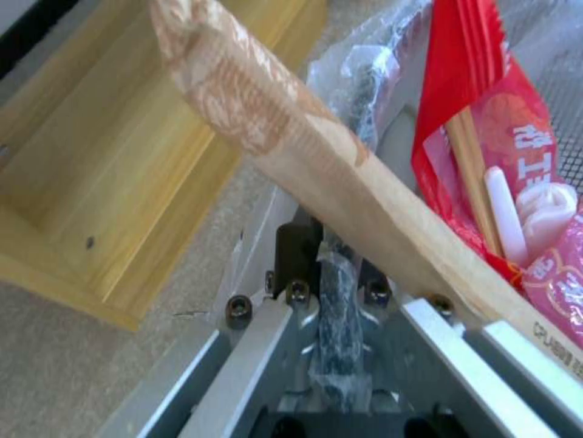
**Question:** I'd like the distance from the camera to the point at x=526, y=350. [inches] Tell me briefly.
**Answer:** In camera coordinates, the point at x=526, y=350 has a depth of 3 in.

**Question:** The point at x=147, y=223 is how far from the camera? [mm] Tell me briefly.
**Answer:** The estimated depth of the point at x=147, y=223 from the camera is 418 mm.

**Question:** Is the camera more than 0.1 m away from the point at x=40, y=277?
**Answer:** yep

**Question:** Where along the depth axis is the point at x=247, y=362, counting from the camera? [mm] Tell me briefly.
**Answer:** The point at x=247, y=362 is at a depth of 73 mm.

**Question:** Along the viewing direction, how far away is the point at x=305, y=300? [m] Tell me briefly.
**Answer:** The camera sees the point at x=305, y=300 at a depth of 0.10 m.

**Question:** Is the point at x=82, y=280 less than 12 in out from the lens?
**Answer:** nope

